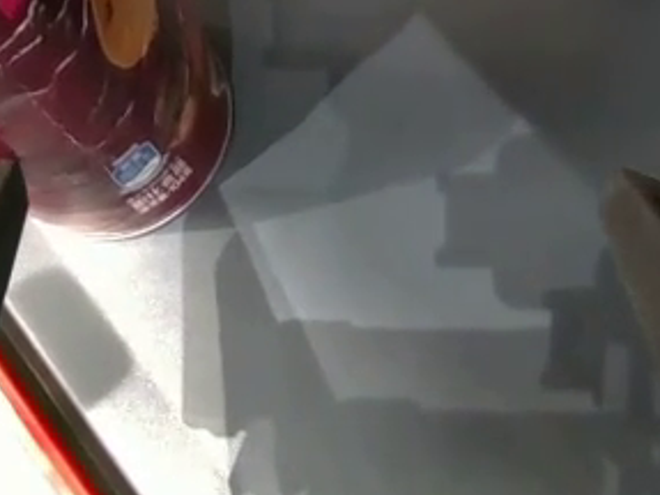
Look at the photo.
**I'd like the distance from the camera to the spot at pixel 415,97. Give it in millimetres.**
220 millimetres

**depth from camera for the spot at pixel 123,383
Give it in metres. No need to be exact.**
0.20 metres

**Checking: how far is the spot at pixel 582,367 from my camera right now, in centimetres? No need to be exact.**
21 centimetres

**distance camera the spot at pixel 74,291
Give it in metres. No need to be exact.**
0.21 metres

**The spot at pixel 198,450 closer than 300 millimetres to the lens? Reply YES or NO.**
YES

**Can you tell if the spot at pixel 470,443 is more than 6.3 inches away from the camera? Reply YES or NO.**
YES

